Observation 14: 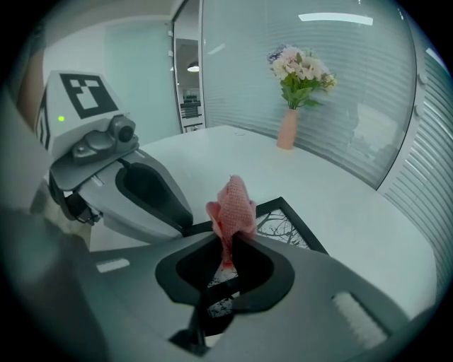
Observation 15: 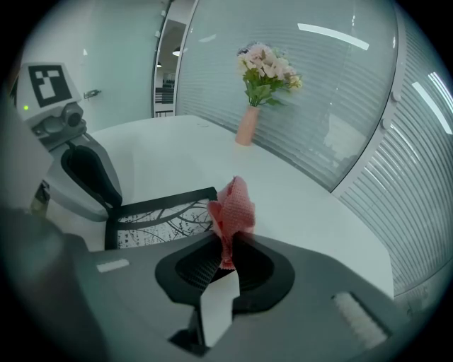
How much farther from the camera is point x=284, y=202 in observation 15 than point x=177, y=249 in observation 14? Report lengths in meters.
0.134 m.
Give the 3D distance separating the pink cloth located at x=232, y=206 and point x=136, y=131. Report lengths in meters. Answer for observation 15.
Roughly 0.414 m.
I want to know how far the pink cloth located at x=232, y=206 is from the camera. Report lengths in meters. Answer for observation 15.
Roughly 0.103 m.
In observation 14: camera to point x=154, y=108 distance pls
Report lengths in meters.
Roughly 1.064 m.
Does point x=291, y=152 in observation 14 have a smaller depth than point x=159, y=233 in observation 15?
Nope.
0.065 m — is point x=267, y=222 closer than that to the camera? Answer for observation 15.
Nope.
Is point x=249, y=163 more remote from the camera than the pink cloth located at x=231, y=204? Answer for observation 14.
Yep.
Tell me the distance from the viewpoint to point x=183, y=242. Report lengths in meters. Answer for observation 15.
Roughly 0.072 m.
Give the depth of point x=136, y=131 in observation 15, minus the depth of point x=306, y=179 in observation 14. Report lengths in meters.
0.077 m.
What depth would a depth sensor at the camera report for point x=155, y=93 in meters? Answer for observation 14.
Roughly 0.981 m.
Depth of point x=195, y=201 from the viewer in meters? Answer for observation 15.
Roughly 0.143 m.
